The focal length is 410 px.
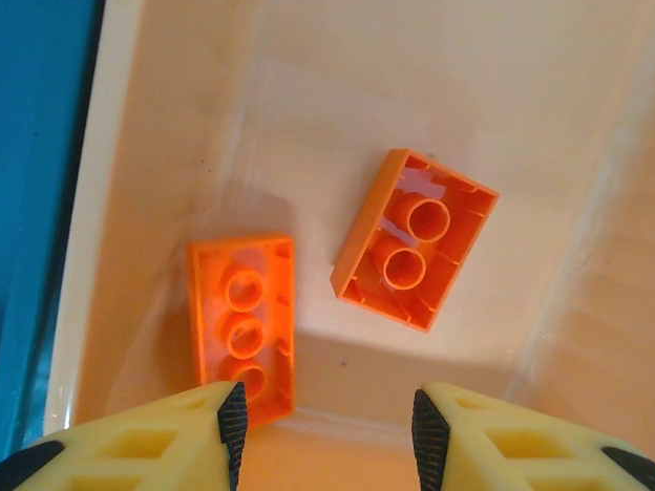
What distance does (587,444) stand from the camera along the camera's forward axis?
0.06 meters

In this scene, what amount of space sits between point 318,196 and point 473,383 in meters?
0.10

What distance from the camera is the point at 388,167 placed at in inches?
5.10

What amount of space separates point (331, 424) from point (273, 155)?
0.335 feet

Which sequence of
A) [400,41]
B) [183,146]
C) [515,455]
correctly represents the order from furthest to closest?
[400,41] > [183,146] > [515,455]

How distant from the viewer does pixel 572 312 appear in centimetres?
15.4

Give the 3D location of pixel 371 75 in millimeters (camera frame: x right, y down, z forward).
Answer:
(14, -54, 132)

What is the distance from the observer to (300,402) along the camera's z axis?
155 millimetres

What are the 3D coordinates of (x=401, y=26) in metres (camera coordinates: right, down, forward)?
(0.023, -0.069, 0.129)

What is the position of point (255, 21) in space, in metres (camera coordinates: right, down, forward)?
(-0.021, -0.067, 0.122)

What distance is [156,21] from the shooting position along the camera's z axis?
0.07m

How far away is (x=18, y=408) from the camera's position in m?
0.14

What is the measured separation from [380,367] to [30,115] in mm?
142

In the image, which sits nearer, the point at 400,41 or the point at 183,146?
the point at 183,146

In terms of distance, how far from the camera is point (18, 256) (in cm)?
12.6

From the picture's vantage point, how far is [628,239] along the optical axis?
14.3 cm

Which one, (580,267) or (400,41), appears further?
(580,267)

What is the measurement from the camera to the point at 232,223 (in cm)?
13.5

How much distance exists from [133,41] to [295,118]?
68 mm

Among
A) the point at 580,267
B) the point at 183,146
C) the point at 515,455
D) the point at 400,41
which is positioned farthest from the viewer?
the point at 580,267

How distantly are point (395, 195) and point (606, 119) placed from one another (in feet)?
0.27

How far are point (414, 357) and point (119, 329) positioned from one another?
10.5 cm

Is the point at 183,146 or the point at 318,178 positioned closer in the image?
the point at 183,146
